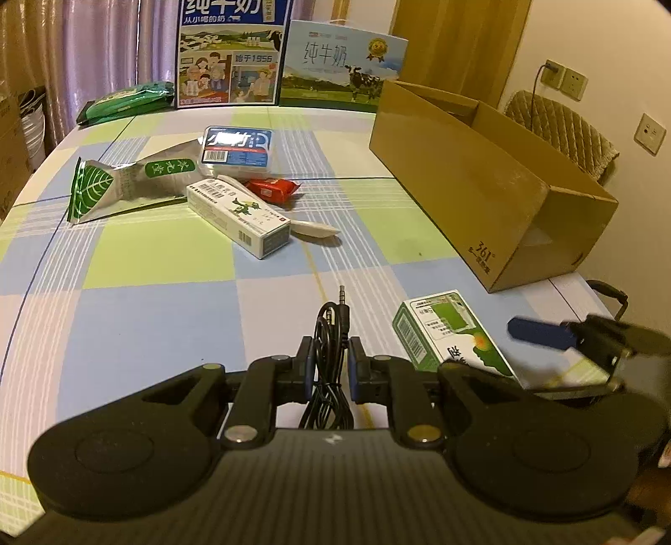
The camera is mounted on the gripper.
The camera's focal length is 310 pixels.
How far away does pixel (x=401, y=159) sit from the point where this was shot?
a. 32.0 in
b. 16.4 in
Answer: b
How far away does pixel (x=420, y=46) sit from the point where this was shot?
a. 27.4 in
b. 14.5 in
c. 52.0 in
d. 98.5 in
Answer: a
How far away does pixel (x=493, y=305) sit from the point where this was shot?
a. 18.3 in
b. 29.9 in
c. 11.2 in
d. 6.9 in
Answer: c
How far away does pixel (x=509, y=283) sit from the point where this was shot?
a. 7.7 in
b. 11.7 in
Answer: b
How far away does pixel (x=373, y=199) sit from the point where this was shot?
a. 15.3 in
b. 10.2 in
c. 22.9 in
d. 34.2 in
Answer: a
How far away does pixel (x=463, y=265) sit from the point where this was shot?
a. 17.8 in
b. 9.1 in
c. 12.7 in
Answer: c
